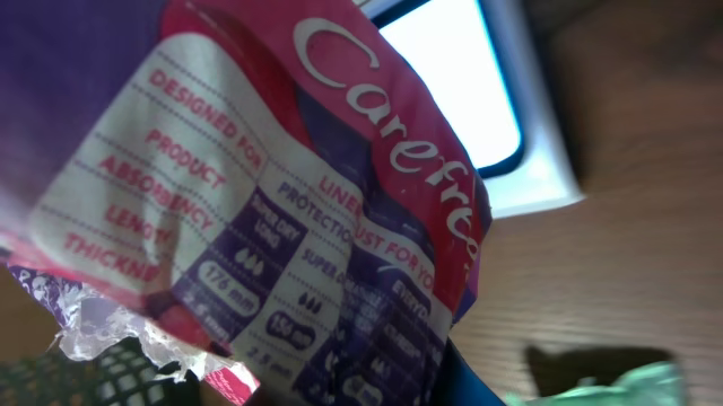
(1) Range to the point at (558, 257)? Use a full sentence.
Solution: In this image, the depth of the point at (558, 257) is roughly 8.2 inches.
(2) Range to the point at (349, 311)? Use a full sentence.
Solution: In this image, the depth of the point at (349, 311) is roughly 2.6 inches.
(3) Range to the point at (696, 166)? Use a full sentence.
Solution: In this image, the depth of the point at (696, 166) is roughly 6.7 inches.
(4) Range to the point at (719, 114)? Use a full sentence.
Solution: In this image, the depth of the point at (719, 114) is roughly 6.5 inches.
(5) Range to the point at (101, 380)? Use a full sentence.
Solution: In this image, the depth of the point at (101, 380) is roughly 16.5 inches.
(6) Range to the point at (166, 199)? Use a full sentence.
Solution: In this image, the depth of the point at (166, 199) is roughly 2.3 inches.
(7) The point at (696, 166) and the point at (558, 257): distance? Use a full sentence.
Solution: The vector from the point at (696, 166) to the point at (558, 257) has a length of 3.0 inches.
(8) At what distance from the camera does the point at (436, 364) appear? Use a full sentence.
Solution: The point at (436, 364) is at a depth of 2.5 inches.
